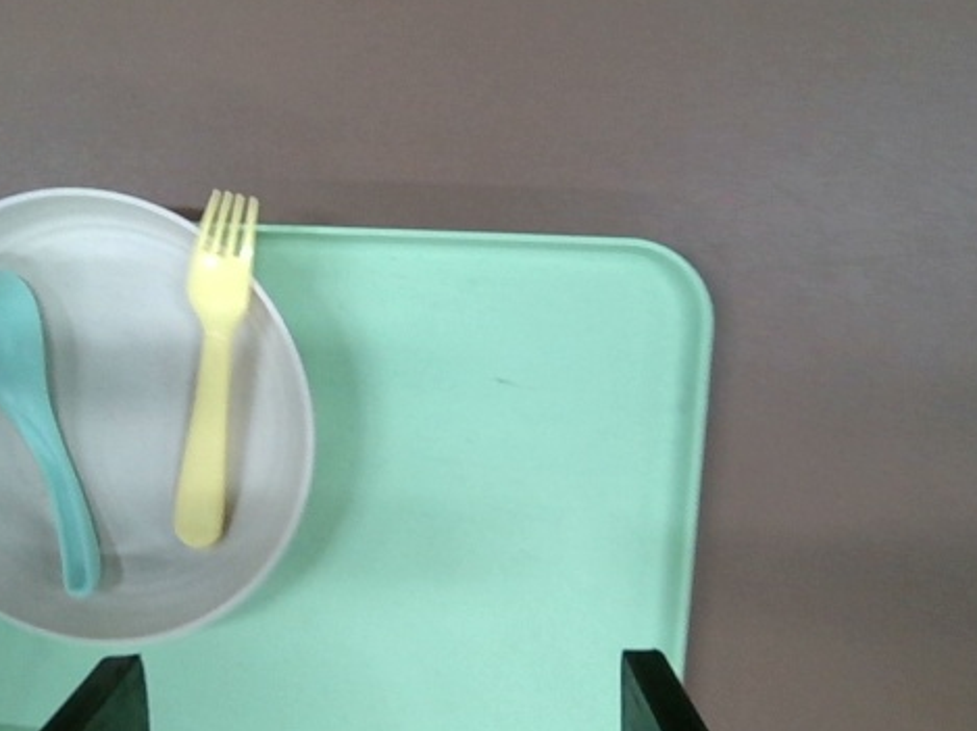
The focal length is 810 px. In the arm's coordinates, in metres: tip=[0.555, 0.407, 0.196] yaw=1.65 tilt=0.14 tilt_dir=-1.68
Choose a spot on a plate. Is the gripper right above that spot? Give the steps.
Plate: at (103, 257)
Where the gripper would land: (470, 472)
Error right in the image ≈ -0.156 m
Error up in the image ≈ 0.095 m
Image right, in the arm's axes = (cos(yaw), sin(yaw)) = (cos(1.65), sin(1.65)) = (-0.079, 0.997)
Image up, in the arm's axes = (-sin(yaw), cos(yaw)) = (-0.997, -0.079)
Move = error right × image right + error up × image up = -0.156 × (-0.079, 0.997) + 0.095 × (-0.997, -0.079) = (-0.082, -0.163) m
Goal = tip + move = (0.555, 0.407) + (-0.082, -0.163) = (0.473, 0.244) m
Distance to move = √((-0.082)² + (-0.163)²) = 0.182 m
Lined up (within 0.02 m)? 0.182 ≥ 0.02, so no
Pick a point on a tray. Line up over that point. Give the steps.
Tray: at (417, 671)
Where the gripper would land: (470, 472)
Error right in the image ≈ -0.024 m
Error up in the image ≈ -0.092 m
Image right, in the arm's axes = (cos(yaw), sin(yaw)) = (cos(1.65), sin(1.65)) = (-0.079, 0.997)
Image up, in the arm's axes = (-sin(yaw), cos(yaw)) = (-0.997, -0.079)
Move = error right × image right + error up × image up = -0.024 × (-0.079, 0.997) + (-0.092) × (-0.997, -0.079) = (0.094, -0.017) m
Goal = tip + move = (0.555, 0.407) + (0.094, -0.017) = (0.649, 0.390) m
Distance to move = √(0.094² + (-0.017)²) = 0.096 m
Lined up before the move (within 0.02 m)? 0.096 ≥ 0.02, so no
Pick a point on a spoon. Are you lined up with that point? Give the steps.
Spoon: at (1, 317)
Where the gripper would land: (470, 472)
Error right in the image ≈ -0.201 m
Error up in the image ≈ 0.069 m
Image right, in the arm's axes = (cos(yaw), sin(yaw)) = (cos(1.65), sin(1.65)) = (-0.079, 0.997)
Image up, in the arm's axes = (-sin(yaw), cos(yaw)) = (-0.997, -0.079)
Move = error right × image right + error up × image up = -0.201 × (-0.079, 0.997) + 0.069 × (-0.997, -0.079) = (-0.053, -0.206) m
Goal = tip + move = (0.555, 0.407) + (-0.053, -0.206) = (0.502, 0.201) m
Distance to move = √((-0.053)² + (-0.206)²) = 0.213 m
Lined up (within 0.02 m)? 0.213 ≥ 0.02, so no
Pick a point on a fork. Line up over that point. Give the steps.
Fork: at (221, 255)
Where the gripper would land: (470, 472)
Error right in the image ≈ -0.096 m
Error up in the image ≈ 0.093 m
Image right, in the arm's axes = (cos(yaw), sin(yaw)) = (cos(1.65), sin(1.65)) = (-0.079, 0.997)
Image up, in the arm's axes = (-sin(yaw), cos(yaw)) = (-0.997, -0.079)
Move = error right × image right + error up × image up = -0.096 × (-0.079, 0.997) + 0.093 × (-0.997, -0.079) = (-0.085, -0.103) m
Goal = tip + move = (0.555, 0.407) + (-0.085, -0.103) = (0.470, 0.304) m
Distance to move = √((-0.085)² + (-0.103)²) = 0.134 m
Lined up before the move (within 0.02 m)? 0.134 ≥ 0.02, so no
